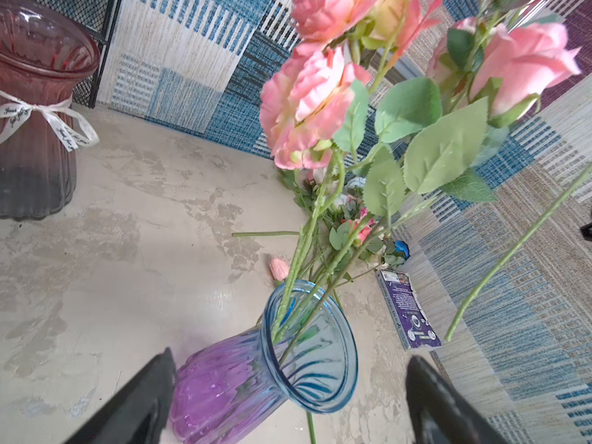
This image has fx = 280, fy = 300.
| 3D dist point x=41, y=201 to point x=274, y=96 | 35 cm. |
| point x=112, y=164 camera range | 47 cm. |
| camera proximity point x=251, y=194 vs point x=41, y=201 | Point x=41, y=201. |
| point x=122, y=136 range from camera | 51 cm. |
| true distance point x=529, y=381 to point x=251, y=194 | 73 cm. |
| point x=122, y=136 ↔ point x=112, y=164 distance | 7 cm. |
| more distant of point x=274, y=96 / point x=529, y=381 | Point x=529, y=381. |
